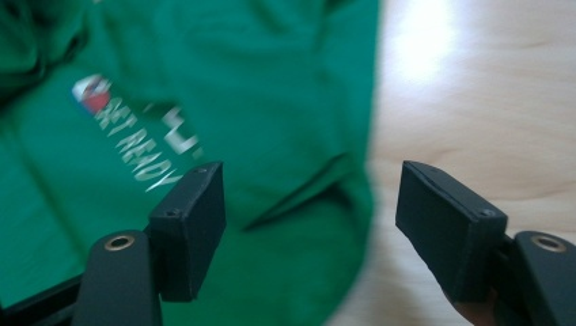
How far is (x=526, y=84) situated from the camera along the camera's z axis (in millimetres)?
158

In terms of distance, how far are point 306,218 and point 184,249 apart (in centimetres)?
5.1

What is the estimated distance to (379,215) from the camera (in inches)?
4.56

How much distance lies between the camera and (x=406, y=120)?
0.150m

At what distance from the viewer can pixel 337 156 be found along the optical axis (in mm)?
120

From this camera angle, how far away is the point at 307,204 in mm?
111

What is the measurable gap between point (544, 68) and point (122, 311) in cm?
22.0

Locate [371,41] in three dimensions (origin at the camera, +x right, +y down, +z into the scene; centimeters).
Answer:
(5.2, -7.5, 18.1)

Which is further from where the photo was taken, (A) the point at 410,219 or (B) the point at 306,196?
(B) the point at 306,196

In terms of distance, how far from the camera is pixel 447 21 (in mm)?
192

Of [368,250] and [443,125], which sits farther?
[443,125]

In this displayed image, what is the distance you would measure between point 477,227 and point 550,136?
0.118 metres

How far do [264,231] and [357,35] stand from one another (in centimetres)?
13.3

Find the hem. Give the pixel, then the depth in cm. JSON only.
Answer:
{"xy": [368, 190], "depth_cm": 11.9}

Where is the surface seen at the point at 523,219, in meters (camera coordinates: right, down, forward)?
(0.097, 0.023, 0.120)

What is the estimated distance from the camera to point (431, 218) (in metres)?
0.077

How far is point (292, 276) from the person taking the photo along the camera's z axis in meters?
0.095

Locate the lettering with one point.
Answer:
(146,144)

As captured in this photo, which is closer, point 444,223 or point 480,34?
point 444,223
